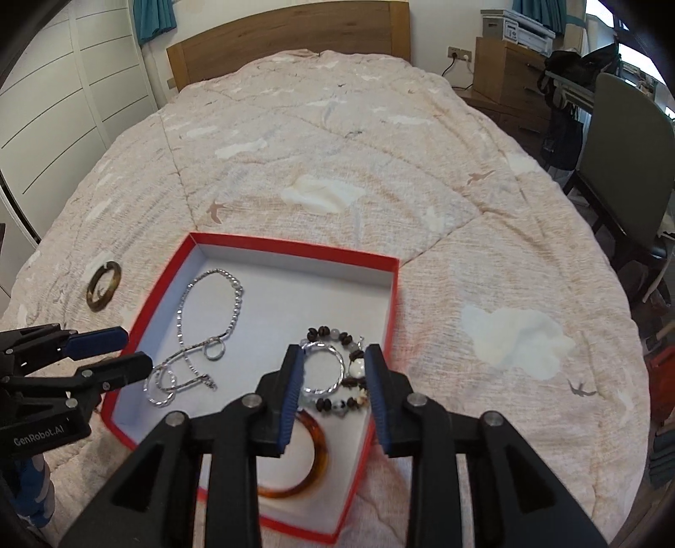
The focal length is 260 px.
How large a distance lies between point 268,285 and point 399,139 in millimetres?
347

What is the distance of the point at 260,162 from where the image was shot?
381 millimetres

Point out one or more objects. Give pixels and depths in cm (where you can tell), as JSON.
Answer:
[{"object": "beige quilt", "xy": [337, 139], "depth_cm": 41.5}, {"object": "beaded bracelet", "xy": [357, 369]}, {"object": "printer", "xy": [523, 28]}]

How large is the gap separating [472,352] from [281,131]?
1.695 feet

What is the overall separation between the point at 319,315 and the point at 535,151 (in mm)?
1735

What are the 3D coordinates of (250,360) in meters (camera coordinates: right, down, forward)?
(-0.066, 0.060, 0.192)

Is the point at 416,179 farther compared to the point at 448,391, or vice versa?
the point at 416,179

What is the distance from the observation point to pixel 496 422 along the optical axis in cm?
6.1

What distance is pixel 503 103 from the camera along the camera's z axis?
931 mm

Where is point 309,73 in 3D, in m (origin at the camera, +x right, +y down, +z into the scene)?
(-0.102, -0.864, 0.800)

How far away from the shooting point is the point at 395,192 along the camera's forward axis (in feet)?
0.949

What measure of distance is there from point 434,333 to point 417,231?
11.4 cm

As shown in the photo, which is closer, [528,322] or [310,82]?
[528,322]

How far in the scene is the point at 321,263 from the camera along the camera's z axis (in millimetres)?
218

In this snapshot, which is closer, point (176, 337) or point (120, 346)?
point (120, 346)

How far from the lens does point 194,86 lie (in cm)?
101.1

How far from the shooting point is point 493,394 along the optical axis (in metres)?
0.147

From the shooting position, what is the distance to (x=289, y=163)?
0.366 metres
